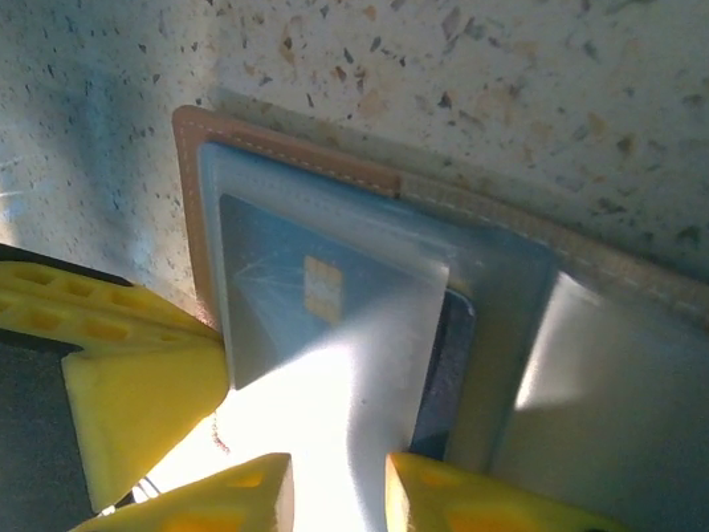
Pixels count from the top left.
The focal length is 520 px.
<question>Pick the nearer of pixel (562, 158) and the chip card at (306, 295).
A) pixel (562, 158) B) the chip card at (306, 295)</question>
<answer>A</answer>
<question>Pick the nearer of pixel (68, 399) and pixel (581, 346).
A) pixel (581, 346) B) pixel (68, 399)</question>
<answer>A</answer>
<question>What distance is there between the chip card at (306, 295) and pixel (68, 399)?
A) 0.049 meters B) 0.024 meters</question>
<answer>A</answer>
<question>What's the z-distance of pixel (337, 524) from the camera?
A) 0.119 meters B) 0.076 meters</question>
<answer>A</answer>
